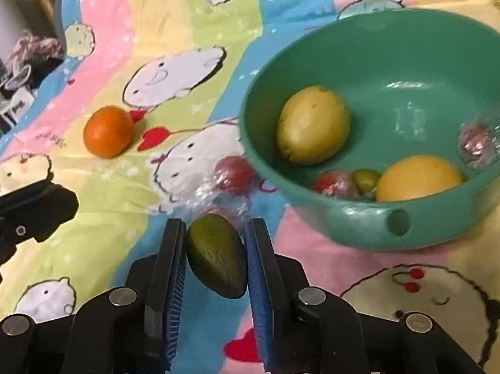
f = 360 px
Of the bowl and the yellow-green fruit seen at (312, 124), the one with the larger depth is the yellow-green fruit.
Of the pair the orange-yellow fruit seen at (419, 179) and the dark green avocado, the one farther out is the orange-yellow fruit.
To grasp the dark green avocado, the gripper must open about 0.02 meters.
